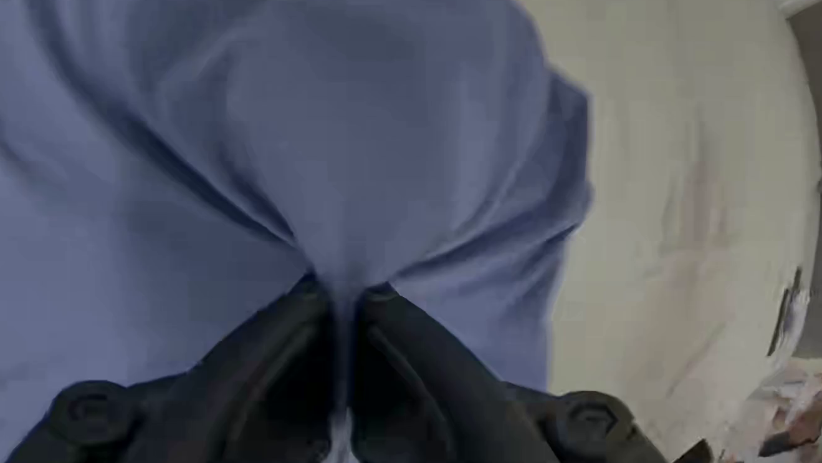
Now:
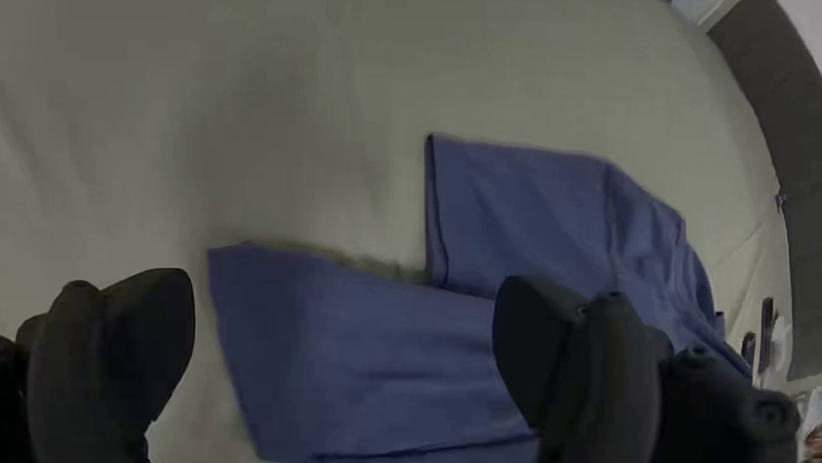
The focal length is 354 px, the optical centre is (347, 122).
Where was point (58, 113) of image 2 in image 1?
[553, 14]
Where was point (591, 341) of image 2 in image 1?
on the gripper
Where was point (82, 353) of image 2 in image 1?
on the gripper
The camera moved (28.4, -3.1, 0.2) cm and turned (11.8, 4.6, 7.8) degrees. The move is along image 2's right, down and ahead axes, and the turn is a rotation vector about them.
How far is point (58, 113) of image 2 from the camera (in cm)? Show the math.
In image 1: (553, 14)
Lens distortion: too large to triangulate
Depth: about 18.5 cm
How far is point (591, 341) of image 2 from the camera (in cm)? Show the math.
In image 1: it moves with the camera, so can't triangulate
Depth: about 5.5 cm
